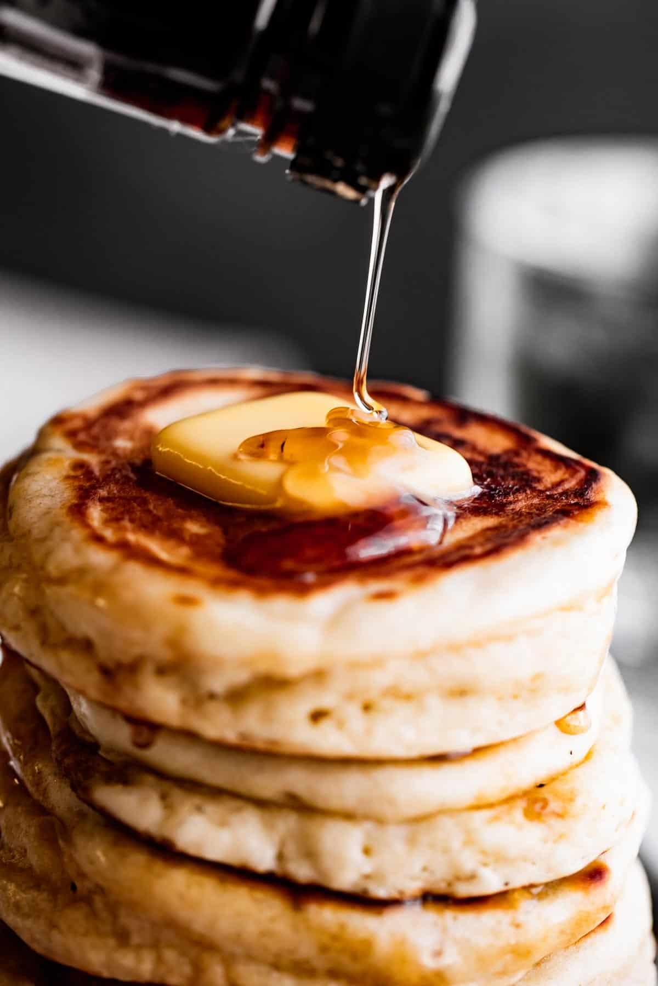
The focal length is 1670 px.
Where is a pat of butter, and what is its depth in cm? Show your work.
Position in the image: (306, 457)
Endpoints: (152, 448), (469, 468)
Apparent span = sqrt((469 - 152)^2 + (468 - 448)^2) = 318 px
Real span ≈ 5.4 cm
Distance = focal length * real span / apparent span = 1670 * 5.4 / 318 = 28.4 cm
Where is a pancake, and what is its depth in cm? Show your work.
Position in the image: (368, 846)
Endpoints: (72, 787), (619, 831)
Apparent span = sqrt((619 - 72)^2 + (831 - 787)^2) = 549 px
Real span ≈ 8.7 cm
Distance = focal length * real span / apparent span = 1670 * 8.7 / 549 = 26.5 cm
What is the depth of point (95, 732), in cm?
26.9
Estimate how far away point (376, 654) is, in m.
0.251
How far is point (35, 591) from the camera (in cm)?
26.7
